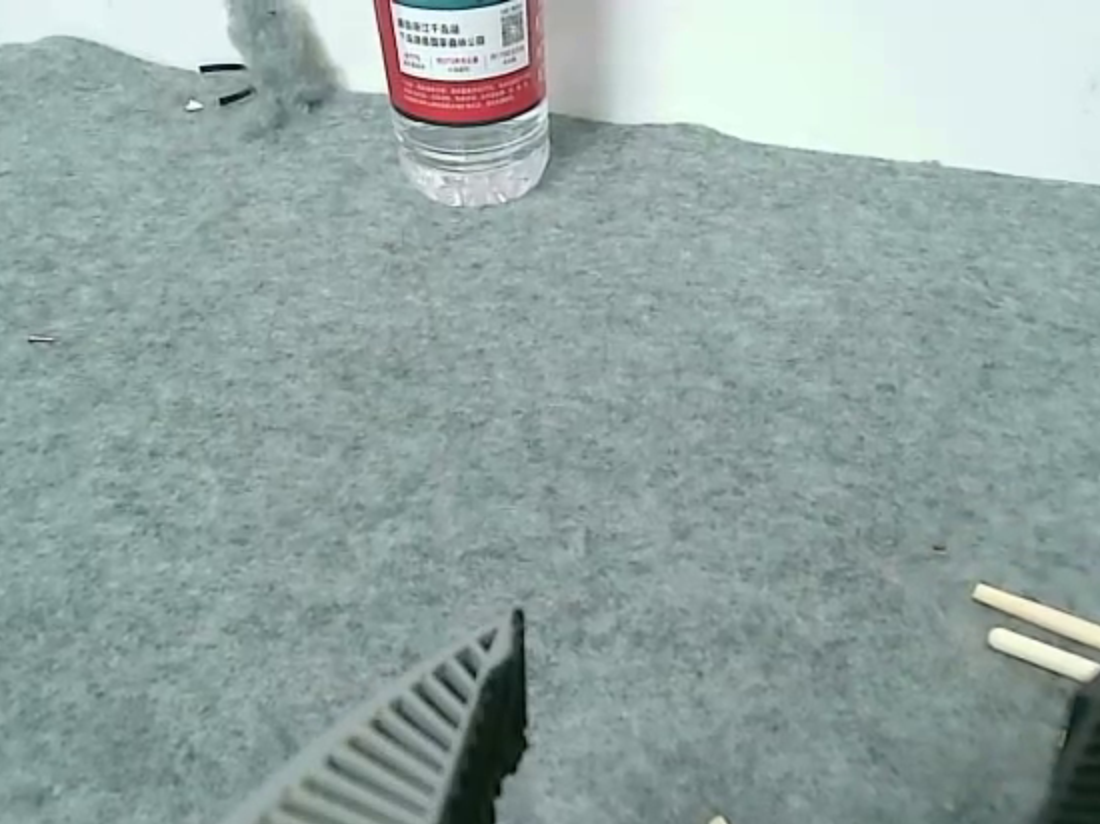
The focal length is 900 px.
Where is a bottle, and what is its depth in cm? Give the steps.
Location: (461, 91)
Edges: (391, 105), (547, 97)
Apparent span = √((547 - 391)² + (105 - 97)²) = 156 px
Actual span ≈ 5.9 cm
Distance = focal length · actual span / apparent span = 900 · 5.9 / 156 = 34.0 cm
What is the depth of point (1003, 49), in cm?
35.0
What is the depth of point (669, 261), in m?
0.338
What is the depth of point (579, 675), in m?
0.219
